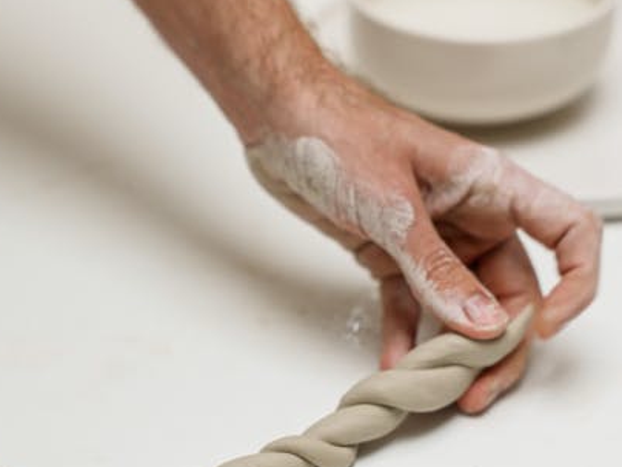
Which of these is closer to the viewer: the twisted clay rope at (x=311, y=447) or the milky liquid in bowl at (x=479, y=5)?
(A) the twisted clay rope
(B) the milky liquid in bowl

A

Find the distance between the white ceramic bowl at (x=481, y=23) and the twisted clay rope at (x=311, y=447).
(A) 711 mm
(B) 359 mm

B

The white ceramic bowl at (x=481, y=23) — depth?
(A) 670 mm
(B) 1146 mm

B

